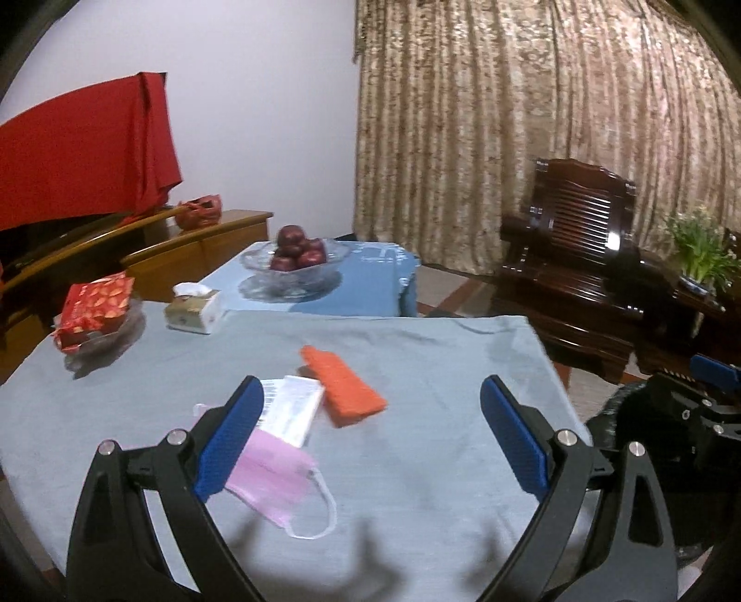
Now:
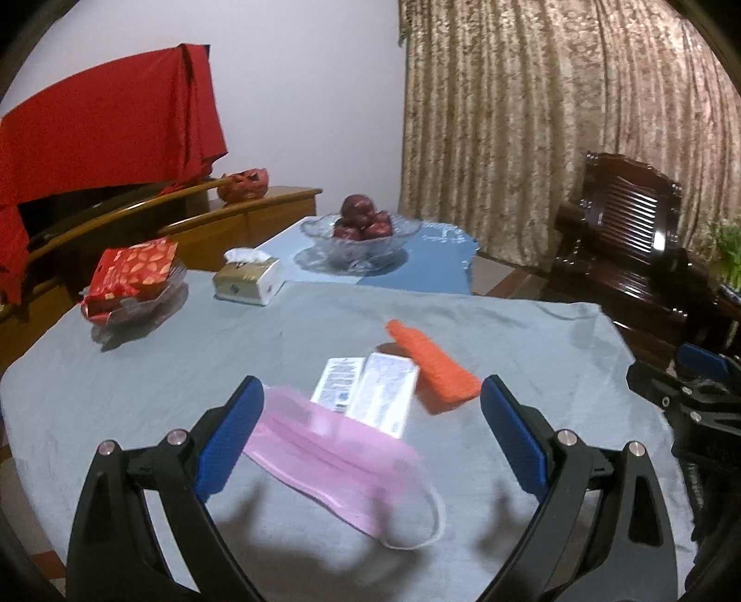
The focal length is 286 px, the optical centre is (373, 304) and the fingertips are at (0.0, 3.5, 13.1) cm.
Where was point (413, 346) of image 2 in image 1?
[321, 368]
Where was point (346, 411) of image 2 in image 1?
[261, 425]
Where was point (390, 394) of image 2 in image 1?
[295, 411]
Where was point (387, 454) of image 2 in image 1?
[289, 460]
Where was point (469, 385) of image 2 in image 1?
[371, 402]
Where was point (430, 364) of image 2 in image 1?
[334, 384]
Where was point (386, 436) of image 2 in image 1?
[288, 445]
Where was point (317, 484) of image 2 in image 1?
[240, 483]
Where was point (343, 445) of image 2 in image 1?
[257, 452]
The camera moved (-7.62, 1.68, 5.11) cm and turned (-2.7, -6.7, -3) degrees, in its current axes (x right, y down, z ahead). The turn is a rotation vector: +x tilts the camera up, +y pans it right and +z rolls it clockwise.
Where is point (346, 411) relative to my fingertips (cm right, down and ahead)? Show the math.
In image 1: (261, 425)
Lens distortion: too large to triangulate
Depth ≈ 25.8 cm
Right of the camera ≈ -2.6 cm
Down from the camera ≈ 10.2 cm
Offset = (right, down, depth) - fingertips = (-2.6, 10.2, 25.8) - (0.0, 3.5, 13.1) = (-2.6, 6.7, 12.7) cm
Would closing now pinch that exact spot? no
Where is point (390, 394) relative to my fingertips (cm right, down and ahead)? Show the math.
In image 1: (295, 411)
Lens distortion: too large to triangulate
Depth ≈ 27.1 cm
Right of the camera ≈ 1.6 cm
Down from the camera ≈ 8.9 cm
Offset = (right, down, depth) - fingertips = (1.6, 8.9, 27.1) - (0.0, 3.5, 13.1) = (1.6, 5.4, 14.0) cm
Would closing now pinch that exact spot? no
